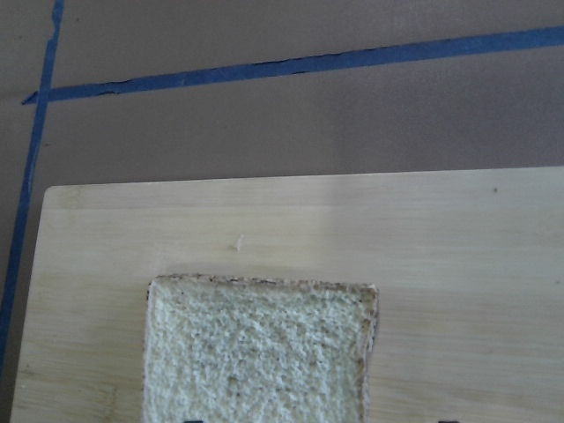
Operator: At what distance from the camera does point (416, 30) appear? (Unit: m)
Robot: The distance between the lens and point (416, 30) is 0.221 m.
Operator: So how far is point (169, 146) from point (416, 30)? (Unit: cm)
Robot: The direct distance between point (169, 146) and point (416, 30) works out to 15.7 cm.
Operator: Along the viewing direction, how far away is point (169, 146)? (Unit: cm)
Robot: Along the camera's viewing axis, point (169, 146) is 25.2 cm out.
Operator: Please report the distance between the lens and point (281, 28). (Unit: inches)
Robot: The camera is separated from point (281, 28) by 9.7 in.
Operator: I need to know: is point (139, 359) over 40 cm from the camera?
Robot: nope
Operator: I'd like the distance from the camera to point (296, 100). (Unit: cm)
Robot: The distance between the lens and point (296, 100) is 23.4 cm.
